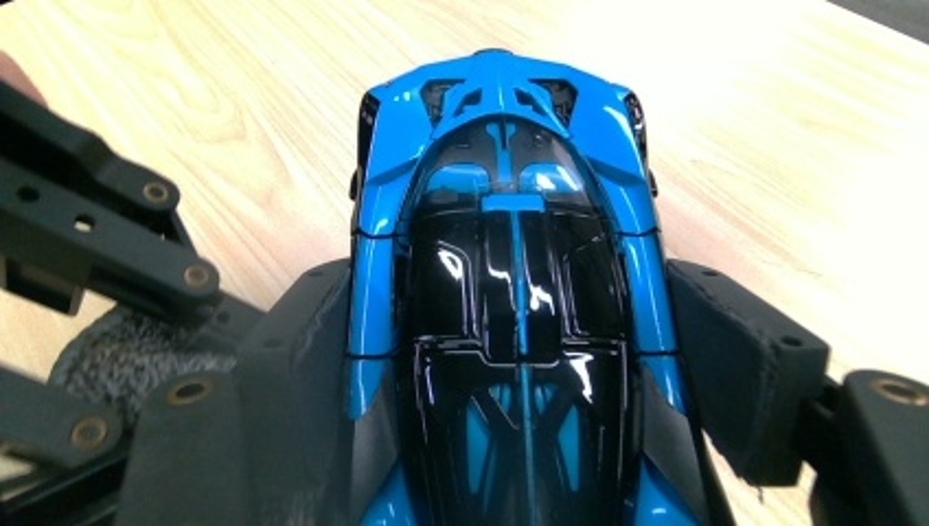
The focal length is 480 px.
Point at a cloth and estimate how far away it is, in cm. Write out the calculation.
Location: (121, 351)
Edge pixels: (121, 406), (166, 323)
Size in pixels = √((166 − 121)² + (406 − 323)²) = 94 px
True size ≈ 2.0 cm
Distance from the camera = focal length × true size / size in pixels = 480 × 2.0 / 94 = 10.2 cm
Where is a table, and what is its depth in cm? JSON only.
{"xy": [789, 141], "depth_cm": 24.8}
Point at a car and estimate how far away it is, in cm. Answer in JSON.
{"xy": [515, 305], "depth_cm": 7.8}
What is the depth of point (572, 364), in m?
0.077
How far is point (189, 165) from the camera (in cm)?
25.5
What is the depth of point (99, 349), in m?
0.101
